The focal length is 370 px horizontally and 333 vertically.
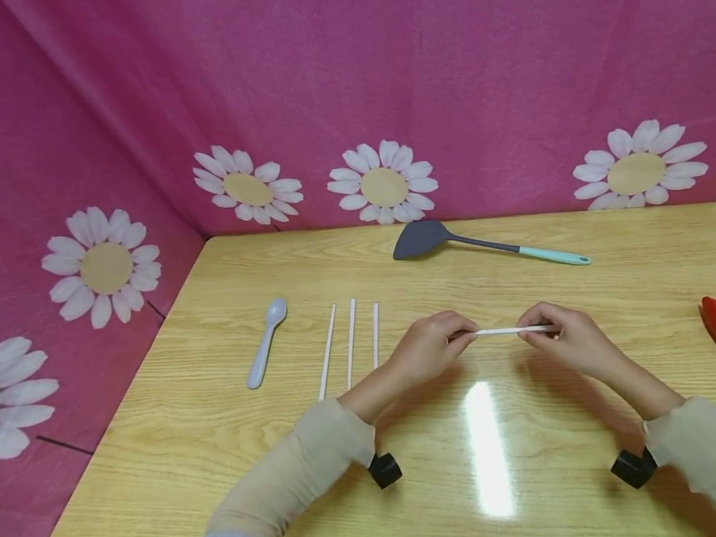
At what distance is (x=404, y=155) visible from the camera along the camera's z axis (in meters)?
0.576

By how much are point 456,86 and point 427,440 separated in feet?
1.639

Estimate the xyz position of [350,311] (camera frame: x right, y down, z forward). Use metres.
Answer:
(-0.012, 0.076, 0.590)

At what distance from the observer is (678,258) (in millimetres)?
509

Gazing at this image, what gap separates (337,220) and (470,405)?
425 millimetres

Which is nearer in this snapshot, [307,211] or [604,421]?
[604,421]

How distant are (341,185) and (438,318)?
1.120ft

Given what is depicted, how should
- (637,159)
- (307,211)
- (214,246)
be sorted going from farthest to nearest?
(214,246)
(307,211)
(637,159)

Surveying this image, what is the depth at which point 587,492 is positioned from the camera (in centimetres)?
36.7

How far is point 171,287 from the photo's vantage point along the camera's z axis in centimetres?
68.7

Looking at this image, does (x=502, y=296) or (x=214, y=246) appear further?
(x=214, y=246)

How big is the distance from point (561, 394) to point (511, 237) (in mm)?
287

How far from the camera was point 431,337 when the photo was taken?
0.381 meters

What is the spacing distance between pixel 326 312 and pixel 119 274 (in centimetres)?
29.7

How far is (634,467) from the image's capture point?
30.6 cm

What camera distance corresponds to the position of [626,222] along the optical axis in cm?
57.1

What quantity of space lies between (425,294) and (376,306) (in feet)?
0.257

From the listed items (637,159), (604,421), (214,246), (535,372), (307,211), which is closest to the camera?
(604,421)

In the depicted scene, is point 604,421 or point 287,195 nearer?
point 604,421

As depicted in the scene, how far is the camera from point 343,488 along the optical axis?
0.438 meters

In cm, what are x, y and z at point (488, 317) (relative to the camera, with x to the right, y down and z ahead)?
(18.9, 7.8, 52.3)

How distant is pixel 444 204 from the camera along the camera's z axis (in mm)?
635

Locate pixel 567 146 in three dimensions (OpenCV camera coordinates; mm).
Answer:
(316, -205, 534)
